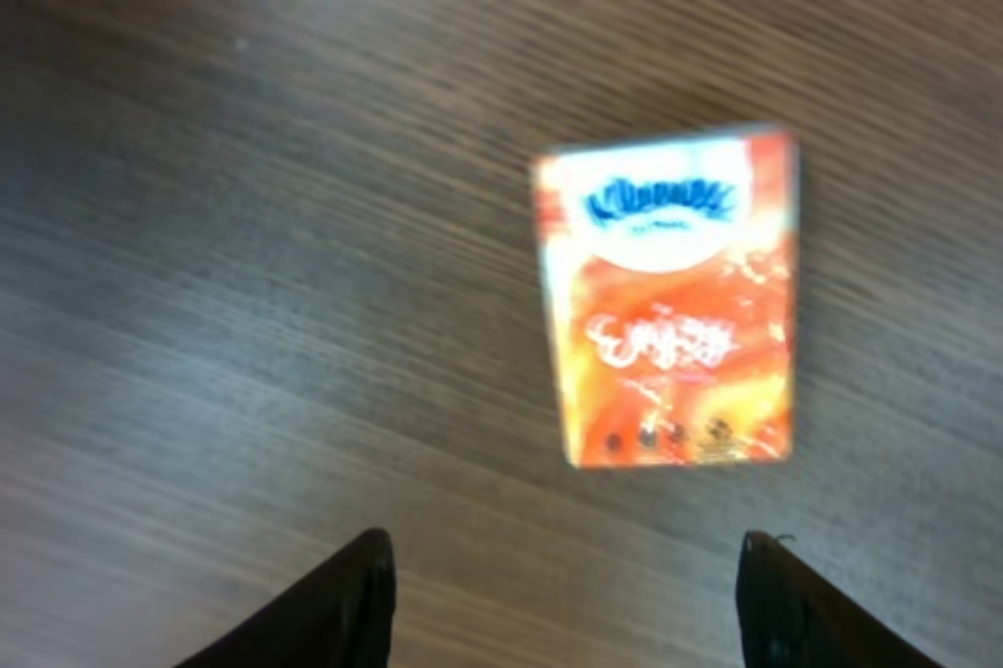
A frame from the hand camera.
What's the orange packet's width? (in inches)
=> about 2.1 in
what is distance of the orange packet to the camera
(in inches)
=> about 4.9 in
